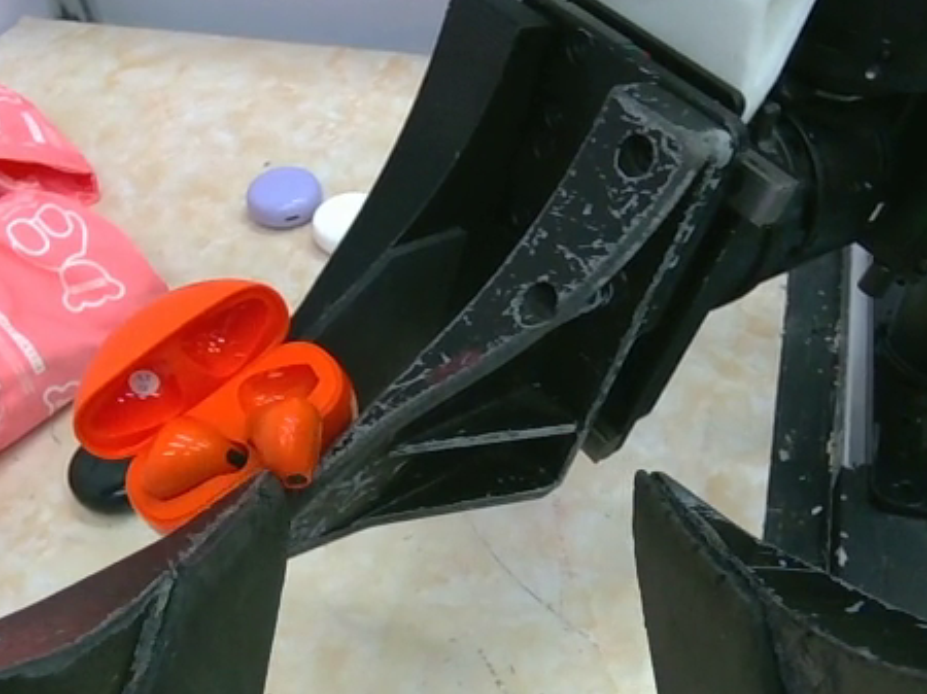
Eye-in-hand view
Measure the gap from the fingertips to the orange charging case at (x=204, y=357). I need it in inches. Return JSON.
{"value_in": 2}
